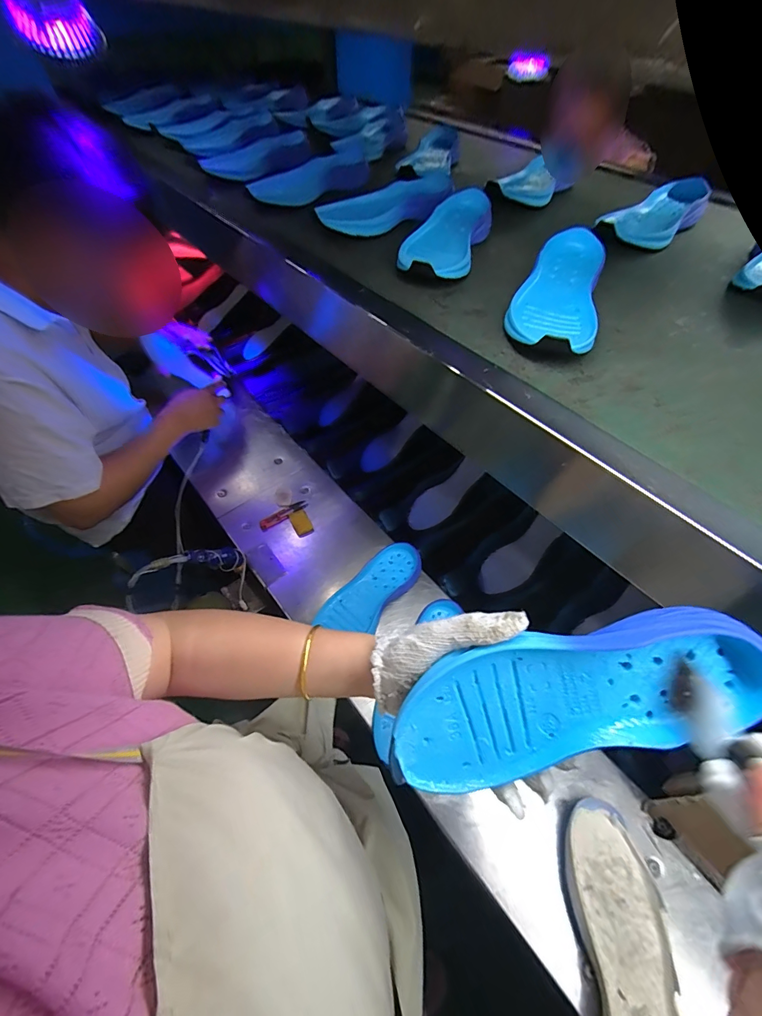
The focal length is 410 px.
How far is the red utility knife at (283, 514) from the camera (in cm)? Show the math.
Opposite edges: (260, 527), (305, 501)
Real span parallel to the image plane ≈ 10.5 cm
Span in pixels = √((305 − 260)² + (527 − 501)²) = 52 px
Distance from the camera = focal length × real span / span in pixels = 410 × 10.5 / 52 = 82.8 cm
